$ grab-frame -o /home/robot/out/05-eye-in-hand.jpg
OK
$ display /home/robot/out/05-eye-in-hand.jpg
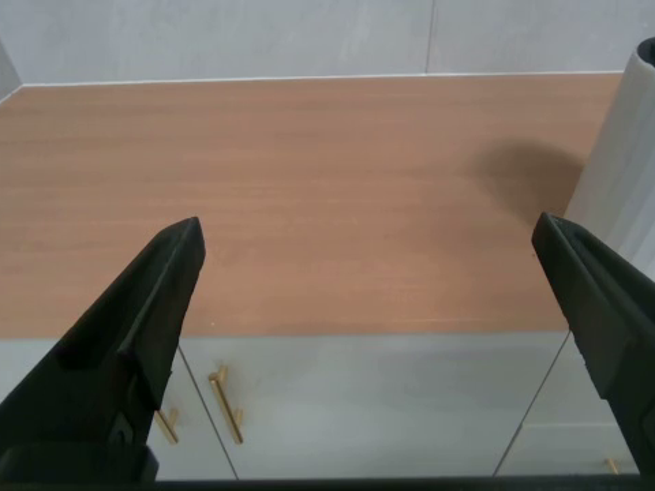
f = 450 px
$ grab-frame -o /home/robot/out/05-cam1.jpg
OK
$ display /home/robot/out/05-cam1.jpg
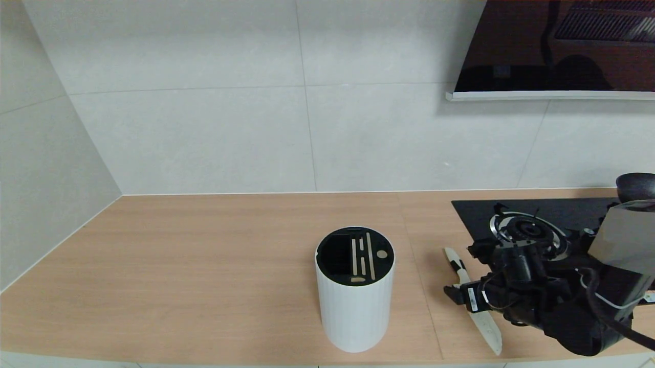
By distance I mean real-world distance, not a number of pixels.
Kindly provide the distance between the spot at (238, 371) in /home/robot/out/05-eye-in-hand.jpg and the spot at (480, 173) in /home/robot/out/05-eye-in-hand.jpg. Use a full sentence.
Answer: A string stretched from the spot at (238, 371) in /home/robot/out/05-eye-in-hand.jpg to the spot at (480, 173) in /home/robot/out/05-eye-in-hand.jpg would measure 39.2 centimetres.
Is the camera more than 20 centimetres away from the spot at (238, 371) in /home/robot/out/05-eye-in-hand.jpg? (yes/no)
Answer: Yes.
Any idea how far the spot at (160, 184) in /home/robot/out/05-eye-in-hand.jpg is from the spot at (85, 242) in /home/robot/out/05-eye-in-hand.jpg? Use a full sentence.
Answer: The vector from the spot at (160, 184) in /home/robot/out/05-eye-in-hand.jpg to the spot at (85, 242) in /home/robot/out/05-eye-in-hand.jpg has a length of 12.5 centimetres.
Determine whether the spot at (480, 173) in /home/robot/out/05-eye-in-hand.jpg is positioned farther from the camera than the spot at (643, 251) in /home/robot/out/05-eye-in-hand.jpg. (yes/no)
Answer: Yes.
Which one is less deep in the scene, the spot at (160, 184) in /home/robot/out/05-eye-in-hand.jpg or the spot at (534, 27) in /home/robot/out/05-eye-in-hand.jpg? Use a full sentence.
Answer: Of the spot at (160, 184) in /home/robot/out/05-eye-in-hand.jpg and the spot at (534, 27) in /home/robot/out/05-eye-in-hand.jpg, the one in front from the camera's view is the spot at (160, 184) in /home/robot/out/05-eye-in-hand.jpg.
